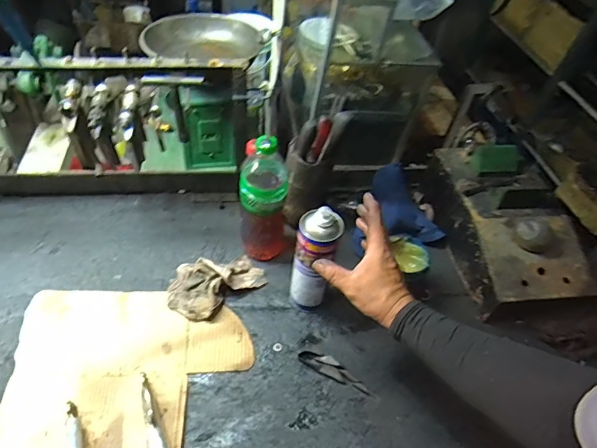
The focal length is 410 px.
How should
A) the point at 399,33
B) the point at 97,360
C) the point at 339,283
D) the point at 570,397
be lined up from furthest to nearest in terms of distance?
the point at 399,33, the point at 97,360, the point at 339,283, the point at 570,397

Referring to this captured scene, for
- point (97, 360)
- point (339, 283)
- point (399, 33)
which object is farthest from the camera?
point (399, 33)

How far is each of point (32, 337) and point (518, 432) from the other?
0.690 meters

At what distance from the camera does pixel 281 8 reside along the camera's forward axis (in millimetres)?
619

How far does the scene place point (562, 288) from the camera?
741mm

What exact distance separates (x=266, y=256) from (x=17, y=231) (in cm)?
50.4

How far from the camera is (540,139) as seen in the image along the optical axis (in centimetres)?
179.5

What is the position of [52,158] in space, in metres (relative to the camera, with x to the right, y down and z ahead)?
(-0.646, -0.171, 1.040)

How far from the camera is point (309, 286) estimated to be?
2.246 ft

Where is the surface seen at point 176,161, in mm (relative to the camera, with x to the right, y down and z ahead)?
(-314, -160, 1038)

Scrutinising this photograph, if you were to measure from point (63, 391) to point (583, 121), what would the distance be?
180.0 cm

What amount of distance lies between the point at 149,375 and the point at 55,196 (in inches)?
18.86

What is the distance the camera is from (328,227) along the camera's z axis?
2.000 feet

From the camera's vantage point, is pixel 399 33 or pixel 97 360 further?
pixel 399 33

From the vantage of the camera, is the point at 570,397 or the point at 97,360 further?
the point at 97,360

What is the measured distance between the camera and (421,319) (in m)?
0.539

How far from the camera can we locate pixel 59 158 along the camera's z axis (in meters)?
1.037

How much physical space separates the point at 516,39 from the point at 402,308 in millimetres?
1728

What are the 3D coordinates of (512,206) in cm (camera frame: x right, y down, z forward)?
(39.1, -3.1, 79.6)

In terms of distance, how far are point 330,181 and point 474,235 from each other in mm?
295

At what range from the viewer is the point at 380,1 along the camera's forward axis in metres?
0.728

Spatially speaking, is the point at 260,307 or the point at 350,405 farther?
the point at 260,307

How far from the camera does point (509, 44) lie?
6.069ft
